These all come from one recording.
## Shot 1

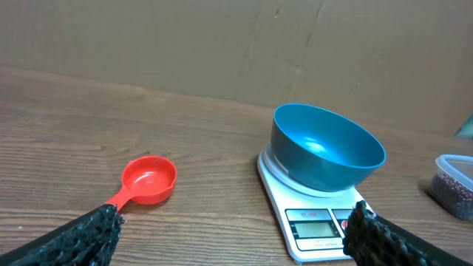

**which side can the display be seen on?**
Right.

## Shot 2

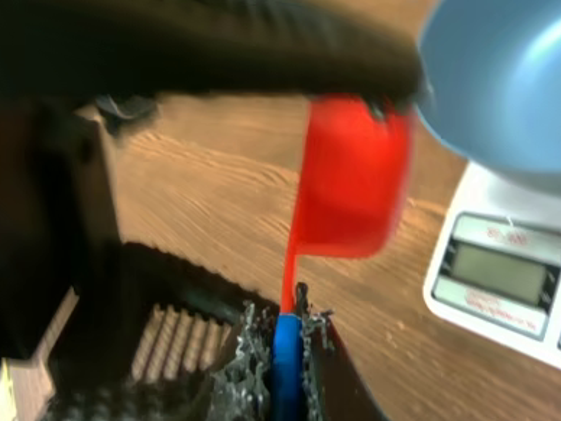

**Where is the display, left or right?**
Right.

